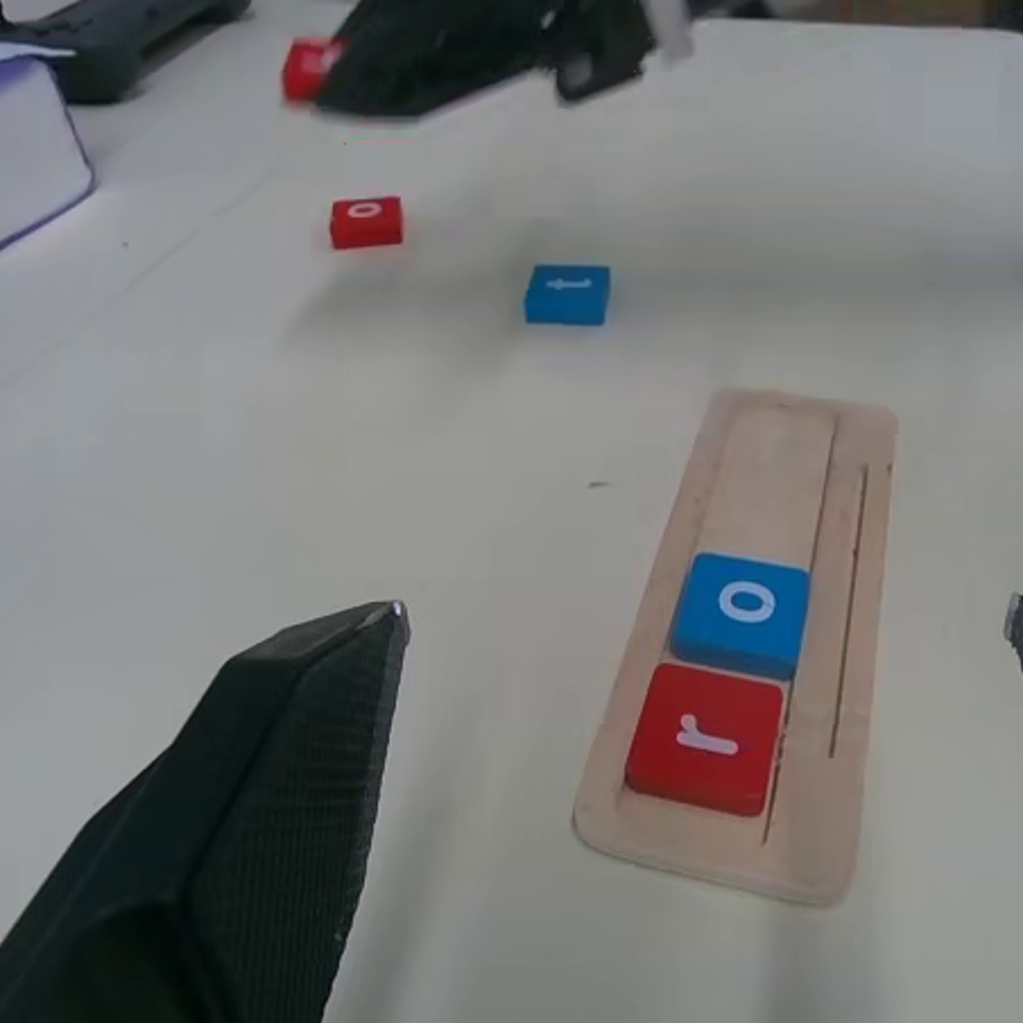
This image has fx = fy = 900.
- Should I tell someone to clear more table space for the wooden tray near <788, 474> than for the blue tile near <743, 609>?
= yes
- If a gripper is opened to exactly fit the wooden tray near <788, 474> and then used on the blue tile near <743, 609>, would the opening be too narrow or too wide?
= too wide
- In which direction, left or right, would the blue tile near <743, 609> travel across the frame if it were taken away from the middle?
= right
